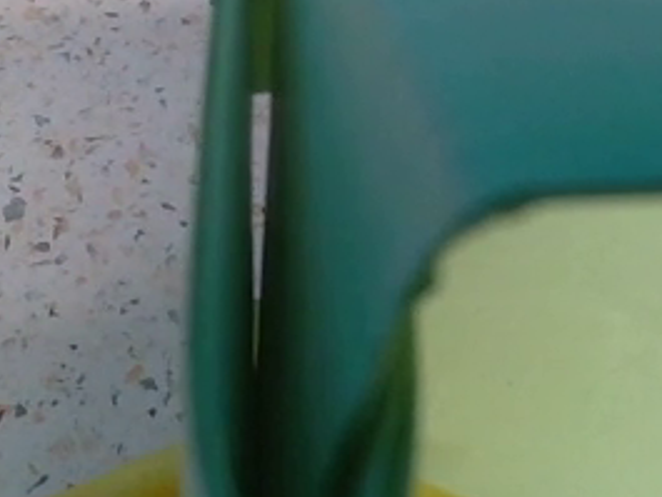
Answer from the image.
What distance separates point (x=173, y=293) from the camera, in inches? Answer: I'd say 6.8 inches.
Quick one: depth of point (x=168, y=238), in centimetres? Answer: Maybe 17.8 centimetres.
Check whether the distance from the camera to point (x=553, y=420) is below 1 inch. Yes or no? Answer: No.
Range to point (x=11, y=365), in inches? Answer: Roughly 6.5 inches.
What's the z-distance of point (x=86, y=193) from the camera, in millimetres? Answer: Approximately 181 millimetres.
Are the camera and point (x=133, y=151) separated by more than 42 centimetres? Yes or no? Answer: No.
